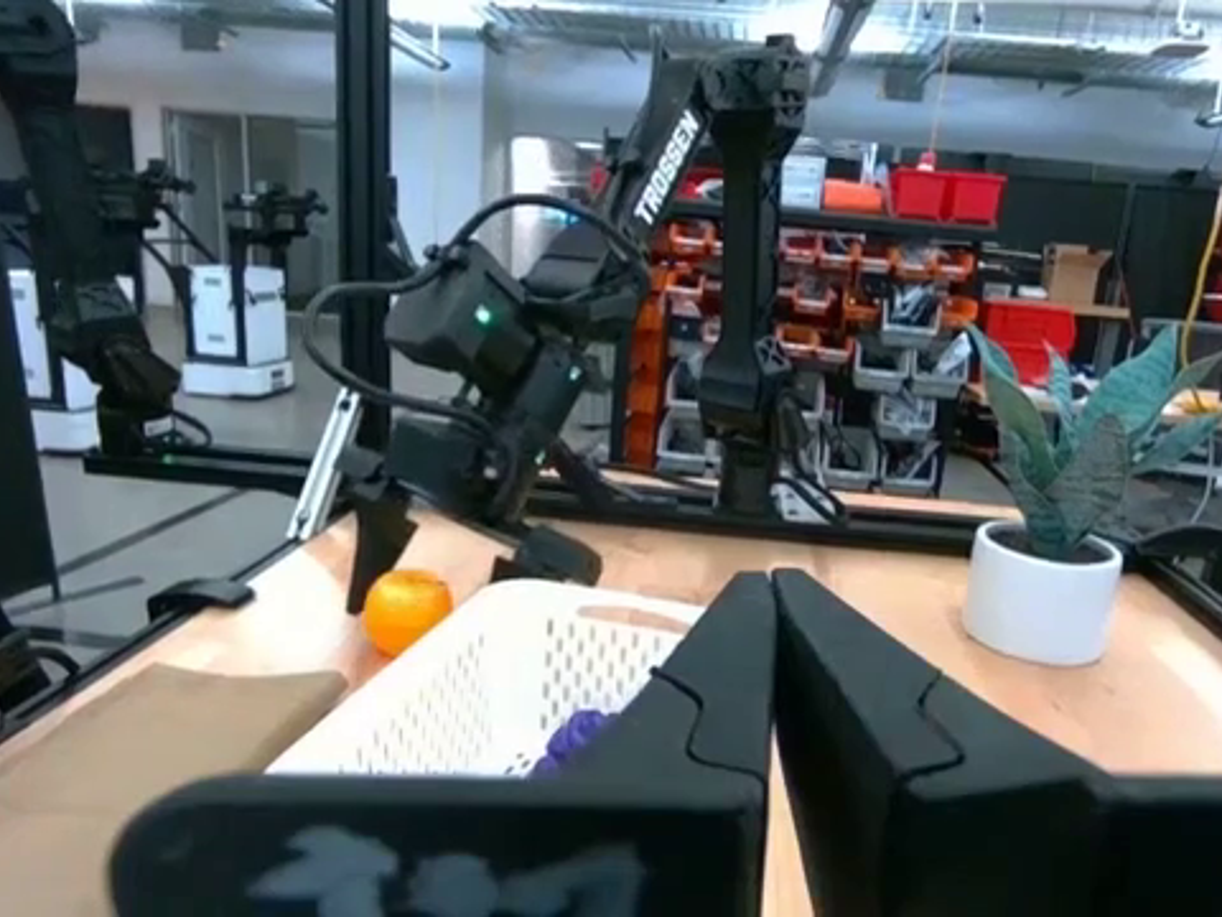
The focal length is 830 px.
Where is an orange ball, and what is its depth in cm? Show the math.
Pixel: (408, 599)
Edges: (368, 634), (436, 577)
Apparent span = sqrt((436 - 368)**2 + (634 - 577)**2) = 89 px
Actual span ~ 5.1 cm
Distance from the camera = focal length * actual span / apparent span = 830 * 5.1 / 89 = 47.6 cm
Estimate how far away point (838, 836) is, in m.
0.072
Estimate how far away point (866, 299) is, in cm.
225.7
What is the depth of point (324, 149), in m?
4.622
